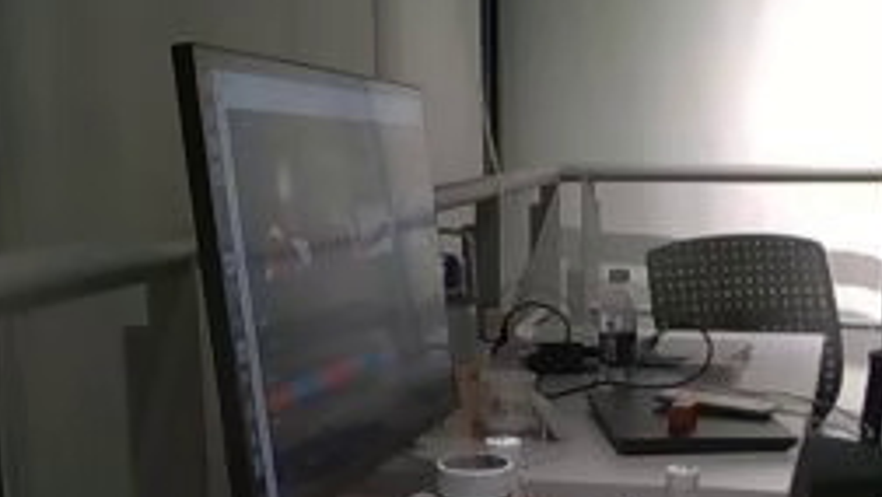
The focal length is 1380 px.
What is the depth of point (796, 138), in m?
3.05
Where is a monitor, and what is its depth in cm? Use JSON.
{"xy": [309, 162], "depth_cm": 120.8}
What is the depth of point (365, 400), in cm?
129.0
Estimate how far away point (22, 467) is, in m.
1.36
